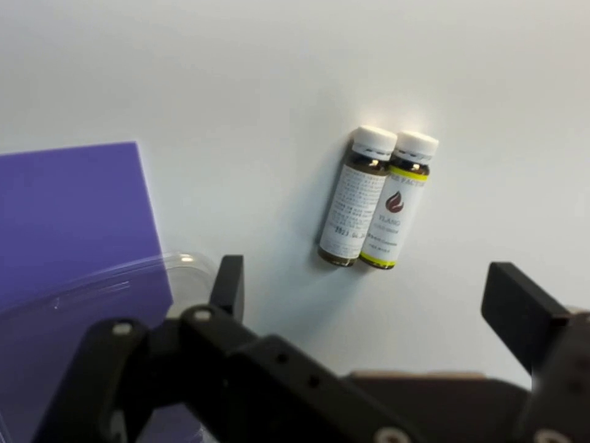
### Tell me if the yellow-banded bottle near [392, 218] is beyond 200 millimeters from the camera. True or false?
True

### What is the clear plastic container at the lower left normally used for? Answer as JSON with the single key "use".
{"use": "holding or storing items"}

### What distance separates the surface at [560, 280] from the camera in mm?
326

### What's the distance to the surface at [460, 40] from the camera position in mm?
250

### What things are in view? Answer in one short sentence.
There are two small bottles with white caps, a purple sheet, a clear plastic container and a black gripper on or over a white surface.

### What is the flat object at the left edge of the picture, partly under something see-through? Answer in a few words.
A purple sheet

